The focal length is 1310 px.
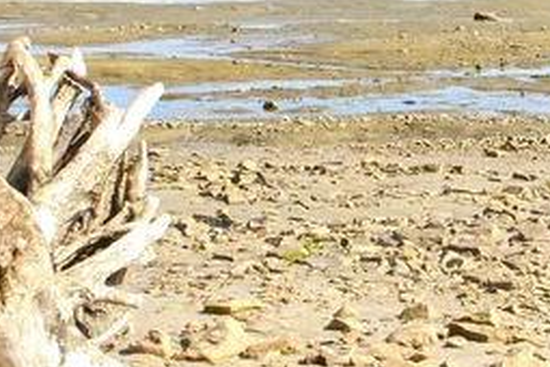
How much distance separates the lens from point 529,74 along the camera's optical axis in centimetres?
2537

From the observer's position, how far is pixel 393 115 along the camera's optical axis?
19.8 metres

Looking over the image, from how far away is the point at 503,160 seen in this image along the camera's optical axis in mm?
15189

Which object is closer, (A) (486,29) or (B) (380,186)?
(B) (380,186)

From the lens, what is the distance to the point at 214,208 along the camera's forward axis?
12284 millimetres

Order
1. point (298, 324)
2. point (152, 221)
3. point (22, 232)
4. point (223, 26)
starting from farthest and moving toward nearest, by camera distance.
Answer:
point (223, 26), point (298, 324), point (152, 221), point (22, 232)

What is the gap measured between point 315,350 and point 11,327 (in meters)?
3.44

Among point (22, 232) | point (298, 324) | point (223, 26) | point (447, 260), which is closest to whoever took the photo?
point (22, 232)

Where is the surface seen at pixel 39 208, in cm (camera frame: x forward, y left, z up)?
(538, 94, -10)

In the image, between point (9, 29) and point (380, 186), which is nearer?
point (380, 186)

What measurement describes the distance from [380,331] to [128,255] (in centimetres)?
293

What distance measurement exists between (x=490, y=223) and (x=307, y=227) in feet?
5.27

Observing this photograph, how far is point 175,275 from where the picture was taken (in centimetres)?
974

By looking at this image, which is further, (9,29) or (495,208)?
(9,29)

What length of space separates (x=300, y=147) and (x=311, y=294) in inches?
309

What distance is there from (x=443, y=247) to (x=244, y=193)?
2.92 m

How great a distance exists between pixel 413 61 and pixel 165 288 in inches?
746

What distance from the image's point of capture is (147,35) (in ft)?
114

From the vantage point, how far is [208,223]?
1158 cm

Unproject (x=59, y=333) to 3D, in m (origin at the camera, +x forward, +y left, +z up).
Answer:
(4.69, 0.75, -0.52)

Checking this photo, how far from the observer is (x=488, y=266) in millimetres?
9911

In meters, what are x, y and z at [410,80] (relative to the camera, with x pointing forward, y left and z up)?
(24.59, -2.56, 1.92)

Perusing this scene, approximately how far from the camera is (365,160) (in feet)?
48.7
